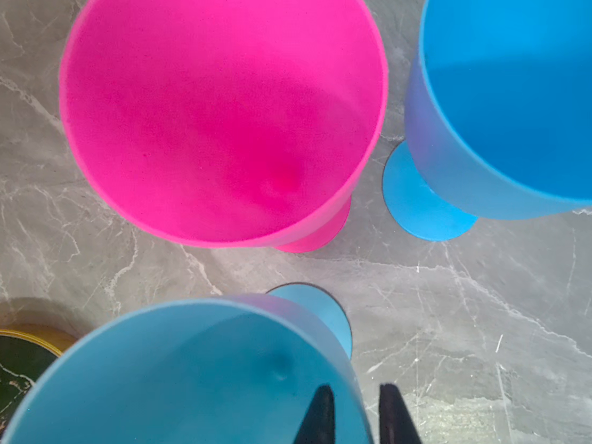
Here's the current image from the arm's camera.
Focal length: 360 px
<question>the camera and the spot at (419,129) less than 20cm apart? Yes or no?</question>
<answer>yes</answer>
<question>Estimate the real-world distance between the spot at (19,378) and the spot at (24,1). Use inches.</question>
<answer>Roughly 10.1in.</answer>
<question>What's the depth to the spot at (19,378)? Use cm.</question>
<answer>It's about 25.1cm away.</answer>
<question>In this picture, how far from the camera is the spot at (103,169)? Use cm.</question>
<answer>Maybe 10.2cm.</answer>
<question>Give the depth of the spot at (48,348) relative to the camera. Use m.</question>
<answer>Maybe 0.251m.</answer>
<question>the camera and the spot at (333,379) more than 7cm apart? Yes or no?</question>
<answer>yes</answer>
